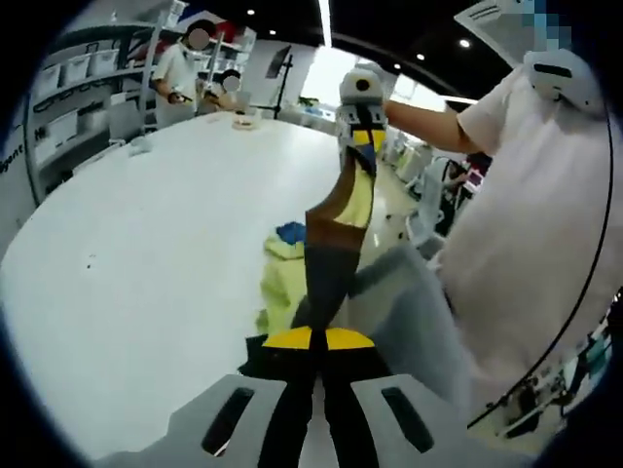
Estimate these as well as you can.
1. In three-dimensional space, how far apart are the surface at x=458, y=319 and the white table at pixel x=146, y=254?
0.62 m
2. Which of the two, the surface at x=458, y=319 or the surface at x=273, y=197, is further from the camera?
The surface at x=273, y=197
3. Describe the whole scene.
A fisheye view looks out past a grey and black gripper over a large white table, with a crumpled yellow-green and blue cloth near its edge. A person in a pale shirt stands close by on the right, reaching toward another gripper-like device in the middle. Further back there are other people, shelves holding bins, and a dark ceiling with lights.
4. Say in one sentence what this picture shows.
A gripper with yellow-marked jaws is over a white table beside some crumpled yellow-green cloth, with a person in a pale shirt on the right and other people in the background.
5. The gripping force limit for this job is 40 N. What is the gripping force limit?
40 N
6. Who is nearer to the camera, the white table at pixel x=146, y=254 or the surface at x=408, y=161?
The white table at pixel x=146, y=254
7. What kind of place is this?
An indoor workshop or lab
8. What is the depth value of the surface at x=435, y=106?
4.48 m
